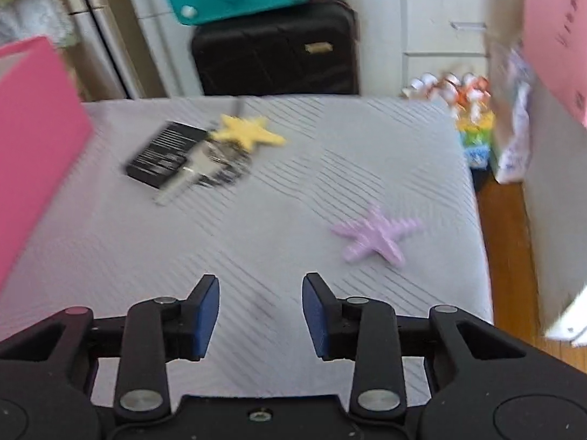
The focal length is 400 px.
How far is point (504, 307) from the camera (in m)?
0.816
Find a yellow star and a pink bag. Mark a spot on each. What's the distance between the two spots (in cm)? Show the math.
Yellow star: at (248, 131), depth: about 30.1 cm
Pink bag: at (574, 37), depth: about 47.6 cm
Offset across the image: about 57.7 cm
Depth offset = 47.6 - 30.1 = 17.5 cm
Straight-line distance = sqrt(offset across the image^2 + depth offset^2) = sqrt(57.7^2 + 17.5^2) = 60.3 cm
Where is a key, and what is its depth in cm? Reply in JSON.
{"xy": [184, 182], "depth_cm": 28.9}
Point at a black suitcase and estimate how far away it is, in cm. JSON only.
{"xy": [275, 53], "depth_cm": 79.3}
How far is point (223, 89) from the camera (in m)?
0.867
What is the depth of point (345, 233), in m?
0.234
